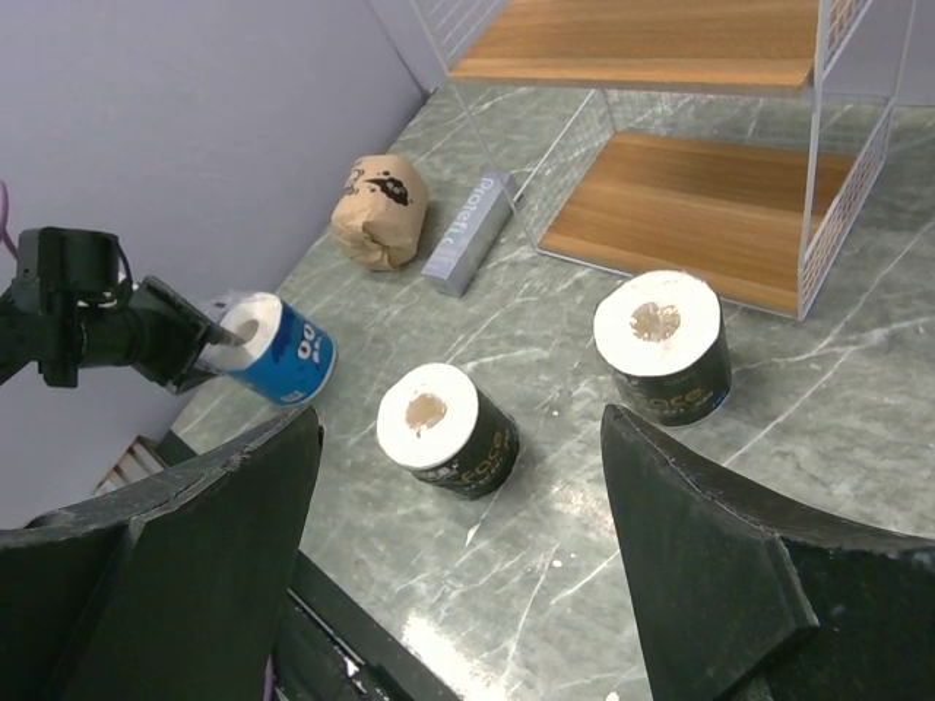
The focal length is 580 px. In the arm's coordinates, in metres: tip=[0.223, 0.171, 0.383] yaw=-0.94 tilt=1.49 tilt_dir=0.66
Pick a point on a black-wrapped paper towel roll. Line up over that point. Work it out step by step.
Black-wrapped paper towel roll: pixel (661, 339)
Going straight down, the gripper lands at: (684, 633)
Offset right in the image ≈ 0.035 m (measured parallel to the ground, though from here the point appears left of the landing spot)
Offset up in the image ≈ 0.190 m
Image right, in the arm's axes = (cos(yaw), sin(yaw)) = (cos(-0.94), sin(-0.94)) = (0.590, -0.808)
Image up, in the arm's axes = (-sin(yaw), cos(yaw)) = (0.808, 0.590)
Move = offset right · image right + offset up · image up = 0.035 · (0.590, -0.808) + 0.190 · (0.808, 0.590) = (0.174, 0.084) m
Target = tip + move = (0.223, 0.171) + (0.174, 0.084) = (0.397, 0.255) m
Length of the move = √(0.174² + 0.084²) = 0.193 m
Lined up already (within 0.02 m)? 0.193 ≥ 0.02, so no
